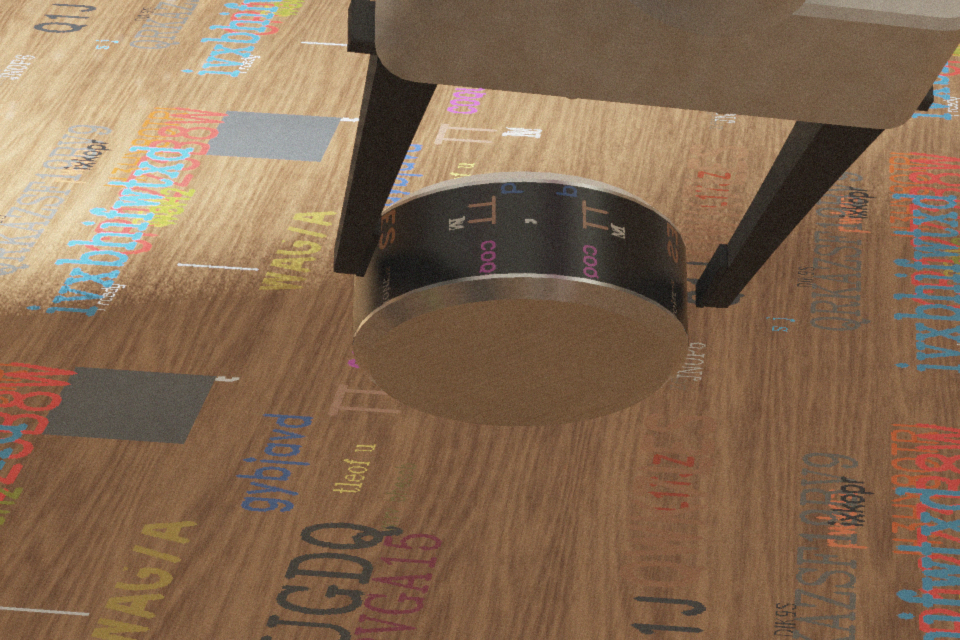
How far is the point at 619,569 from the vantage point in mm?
1156

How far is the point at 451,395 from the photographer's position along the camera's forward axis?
0.94 metres

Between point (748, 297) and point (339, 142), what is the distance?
246 millimetres

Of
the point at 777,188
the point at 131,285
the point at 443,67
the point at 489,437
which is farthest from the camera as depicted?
the point at 131,285

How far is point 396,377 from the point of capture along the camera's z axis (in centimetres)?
93.0

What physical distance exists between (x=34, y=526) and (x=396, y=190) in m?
0.38

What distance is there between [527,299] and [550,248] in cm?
1.4

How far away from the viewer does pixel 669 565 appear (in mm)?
1160

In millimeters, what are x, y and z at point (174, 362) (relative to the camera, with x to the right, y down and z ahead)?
(-110, 15, 1316)

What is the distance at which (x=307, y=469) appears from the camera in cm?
122.5

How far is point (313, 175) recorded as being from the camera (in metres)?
1.53

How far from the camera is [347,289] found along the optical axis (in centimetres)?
139.5

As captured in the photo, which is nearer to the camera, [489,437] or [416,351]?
[416,351]

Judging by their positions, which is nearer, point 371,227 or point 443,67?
point 443,67

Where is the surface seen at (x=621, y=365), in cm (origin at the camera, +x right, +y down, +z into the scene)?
(3.6, 1.1, 92.3)

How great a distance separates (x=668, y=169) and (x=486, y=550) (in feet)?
1.36

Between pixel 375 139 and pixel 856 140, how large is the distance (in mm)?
111

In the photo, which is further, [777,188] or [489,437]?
[489,437]

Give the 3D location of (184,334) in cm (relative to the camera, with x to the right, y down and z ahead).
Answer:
(-10.9, 0.5, 134.3)

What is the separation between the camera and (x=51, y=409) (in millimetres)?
1269

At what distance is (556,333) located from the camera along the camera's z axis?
906 millimetres

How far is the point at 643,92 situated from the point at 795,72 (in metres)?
0.03

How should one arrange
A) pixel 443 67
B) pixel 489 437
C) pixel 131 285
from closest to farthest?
pixel 443 67 < pixel 489 437 < pixel 131 285
